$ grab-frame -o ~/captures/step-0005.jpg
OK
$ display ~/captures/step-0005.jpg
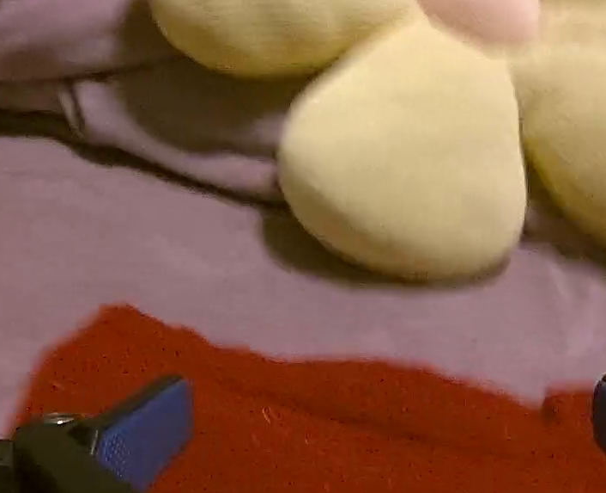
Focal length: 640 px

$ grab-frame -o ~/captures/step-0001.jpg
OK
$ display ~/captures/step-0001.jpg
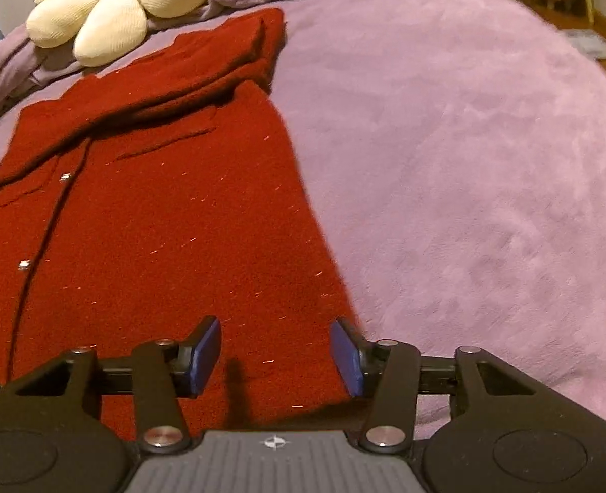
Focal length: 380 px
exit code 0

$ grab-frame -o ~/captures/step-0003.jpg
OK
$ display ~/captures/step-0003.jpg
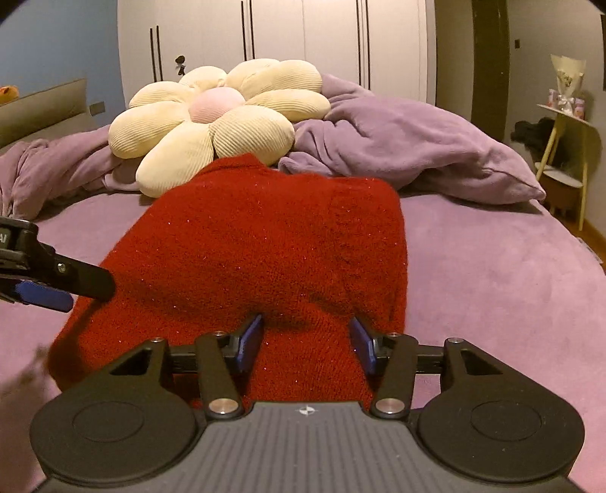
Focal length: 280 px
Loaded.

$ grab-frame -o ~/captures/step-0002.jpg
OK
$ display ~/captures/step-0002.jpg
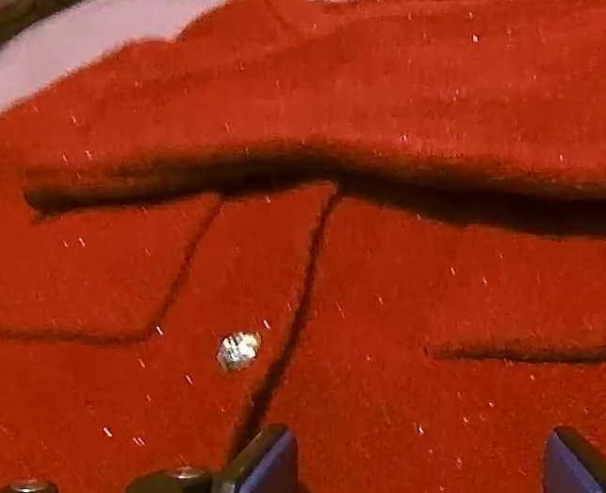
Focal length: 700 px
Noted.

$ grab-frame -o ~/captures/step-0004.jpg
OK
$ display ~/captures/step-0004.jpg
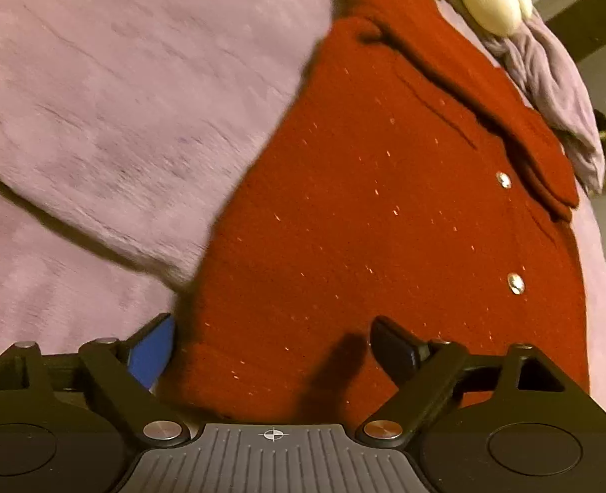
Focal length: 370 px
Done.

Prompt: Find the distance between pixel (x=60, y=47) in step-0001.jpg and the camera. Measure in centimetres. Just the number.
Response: 63.9

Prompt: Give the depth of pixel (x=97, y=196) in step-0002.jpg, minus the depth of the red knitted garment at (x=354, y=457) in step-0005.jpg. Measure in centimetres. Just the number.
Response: 7.7

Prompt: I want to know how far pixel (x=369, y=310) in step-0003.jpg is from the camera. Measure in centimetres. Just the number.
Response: 14.0

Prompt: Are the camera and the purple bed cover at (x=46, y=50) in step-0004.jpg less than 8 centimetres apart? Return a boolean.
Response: False

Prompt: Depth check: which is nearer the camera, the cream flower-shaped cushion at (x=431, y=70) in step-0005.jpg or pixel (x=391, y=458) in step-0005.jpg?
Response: pixel (x=391, y=458) in step-0005.jpg

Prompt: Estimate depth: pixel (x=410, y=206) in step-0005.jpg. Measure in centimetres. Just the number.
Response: 36.6

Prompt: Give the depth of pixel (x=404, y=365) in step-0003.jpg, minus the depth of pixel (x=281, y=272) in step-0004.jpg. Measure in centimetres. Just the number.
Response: -7.5

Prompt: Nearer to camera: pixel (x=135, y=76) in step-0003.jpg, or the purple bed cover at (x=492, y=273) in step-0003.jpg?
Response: purple bed cover at (x=492, y=273) in step-0003.jpg

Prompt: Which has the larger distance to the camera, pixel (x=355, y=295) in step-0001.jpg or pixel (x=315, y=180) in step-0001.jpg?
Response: pixel (x=315, y=180) in step-0001.jpg

